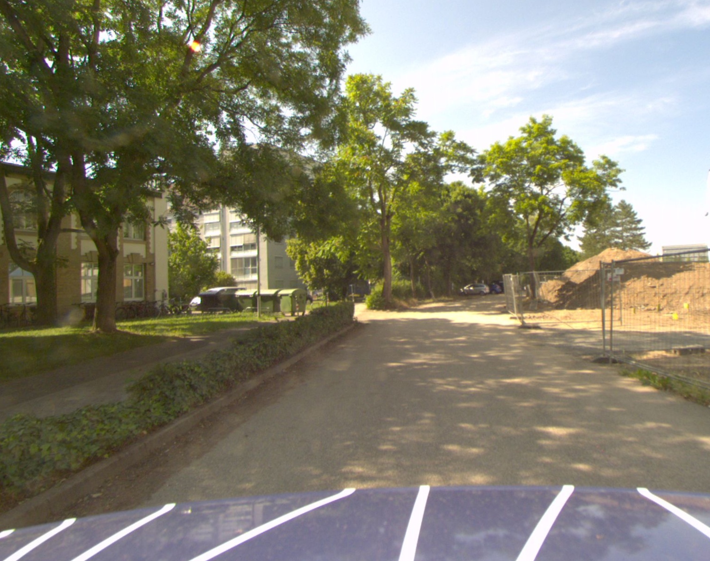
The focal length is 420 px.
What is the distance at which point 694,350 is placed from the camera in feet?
30.0

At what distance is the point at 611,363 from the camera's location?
23.8 ft

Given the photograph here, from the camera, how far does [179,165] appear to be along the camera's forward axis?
7233mm

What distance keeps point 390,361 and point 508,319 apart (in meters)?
10.8

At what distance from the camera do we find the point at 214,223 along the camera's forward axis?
6052cm

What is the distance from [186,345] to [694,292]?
21.0 m

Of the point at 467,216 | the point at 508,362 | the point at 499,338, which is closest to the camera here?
the point at 508,362

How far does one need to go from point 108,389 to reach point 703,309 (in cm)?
2148

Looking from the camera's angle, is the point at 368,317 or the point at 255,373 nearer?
the point at 255,373

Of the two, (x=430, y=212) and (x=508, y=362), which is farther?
(x=430, y=212)

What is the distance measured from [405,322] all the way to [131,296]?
17424 millimetres

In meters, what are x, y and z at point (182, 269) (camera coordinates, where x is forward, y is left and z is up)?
(44.56, 15.98, 1.14)

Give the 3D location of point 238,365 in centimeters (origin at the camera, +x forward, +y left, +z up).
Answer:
(697, 169, -131)

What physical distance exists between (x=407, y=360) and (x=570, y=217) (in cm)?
1649

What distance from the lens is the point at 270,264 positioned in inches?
2204

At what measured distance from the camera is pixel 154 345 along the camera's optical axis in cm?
1247

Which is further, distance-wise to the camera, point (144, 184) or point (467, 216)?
point (467, 216)

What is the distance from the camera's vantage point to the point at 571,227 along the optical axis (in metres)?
25.3

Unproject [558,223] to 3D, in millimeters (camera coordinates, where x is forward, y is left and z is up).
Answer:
(23571, -12258, 3414)

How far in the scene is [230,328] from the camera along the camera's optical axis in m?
16.7

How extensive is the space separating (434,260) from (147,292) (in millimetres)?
20333

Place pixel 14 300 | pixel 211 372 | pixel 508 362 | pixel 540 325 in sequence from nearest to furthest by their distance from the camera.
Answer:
pixel 211 372
pixel 508 362
pixel 540 325
pixel 14 300

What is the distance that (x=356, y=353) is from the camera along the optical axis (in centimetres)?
1095
